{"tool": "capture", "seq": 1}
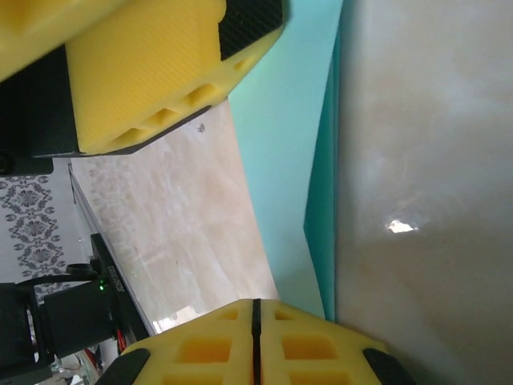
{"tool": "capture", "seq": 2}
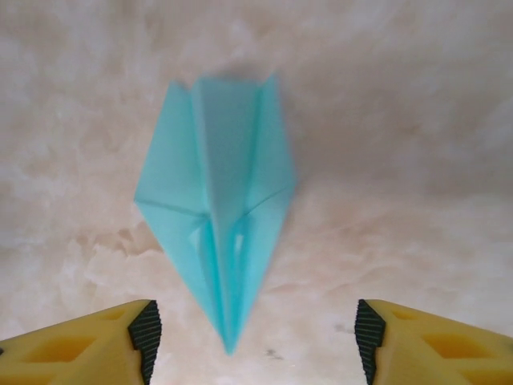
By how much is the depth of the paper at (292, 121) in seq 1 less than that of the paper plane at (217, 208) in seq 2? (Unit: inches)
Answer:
6.2
